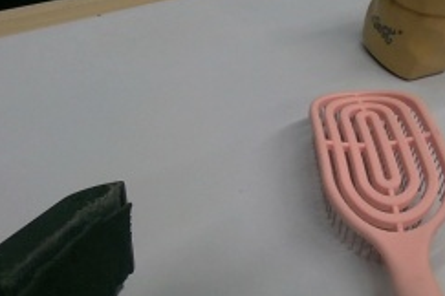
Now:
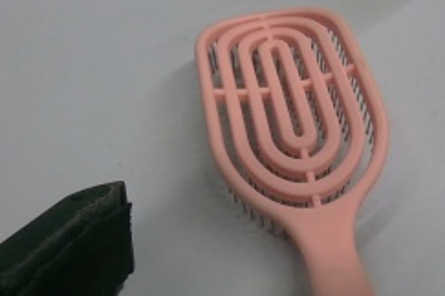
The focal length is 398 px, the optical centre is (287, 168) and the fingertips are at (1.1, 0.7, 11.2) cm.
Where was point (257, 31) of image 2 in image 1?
[354, 104]
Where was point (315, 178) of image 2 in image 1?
[399, 211]
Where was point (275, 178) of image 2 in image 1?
[370, 207]
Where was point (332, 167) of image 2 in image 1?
[412, 204]
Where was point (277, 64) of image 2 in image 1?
[370, 128]
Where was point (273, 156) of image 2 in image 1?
[368, 192]
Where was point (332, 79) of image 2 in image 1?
[413, 141]
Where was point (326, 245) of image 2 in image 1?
[408, 260]
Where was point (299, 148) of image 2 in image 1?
[387, 188]
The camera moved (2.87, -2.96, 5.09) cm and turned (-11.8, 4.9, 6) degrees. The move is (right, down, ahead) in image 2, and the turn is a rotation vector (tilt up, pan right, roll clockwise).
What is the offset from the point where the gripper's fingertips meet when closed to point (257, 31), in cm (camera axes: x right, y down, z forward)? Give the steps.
Match in image 1: (354, 104)
Lens distortion: small
With the camera's turn undone = (354, 104) rotated by (11.8, -4.9, -6) degrees = (310, 12)
Shift in x = 310 - 257 = 53 px
Pixels from centre = 310 - 287 = 23 px
Depth = (focal length × move right - pixels from centre × move ahead) / shift = (398 × 2.87 - 23 × 5.09) / 53 = (1142.26 - 117.07) / 53 = 1025.19 / 53 = 19.3 cm
Right of the camera = (x - centre x) × depth / focal length = (257 - 287) × 19.3 / 398 = -1.5 cm
Down from the camera = (y - centre y) × depth / focal length = (31 - 168) × 19.3 / 398 = -6.6 cm
Offset = (right, down, depth) - fingertips = (-1.5, -6.6, 19.3) - (1.1, 0.7, 11.2) = (-2.6, -7.3, 8.1) cm
Between the fingers? no
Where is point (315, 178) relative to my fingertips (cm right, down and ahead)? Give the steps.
Match in image 1: (399, 211)
Lens distortion: small
With the camera's turn undone = (399, 211) rotated by (11.8, -4.9, -6) degrees = (363, 119)
Shift in y = 119 - 178 = -59 px
Pixels from centre = 119 - 168 = -49 px
Depth = (focal length × move down - pixels from centre × move ahead) / shift = (398 × (-2.96) - (-49) × 5.09) / (-59) = (-1178.08 - (-249.41)) / (-59) = -928.67 / (-59) = 15.7 cm
Right of the camera = (x - centre x) × depth / focal length = (315 - 287) × 15.7 / 398 = 1.1 cm
Down from the camera = (y - centre y) × depth / focal length = (178 - 168) × 15.7 / 398 = 0.4 cm
Offset = (right, down, depth) - fingertips = (1.1, 0.4, 15.7) - (1.1, 0.7, 11.2) = (0.0, -0.3, 4.5) cm
Between the fingers? no
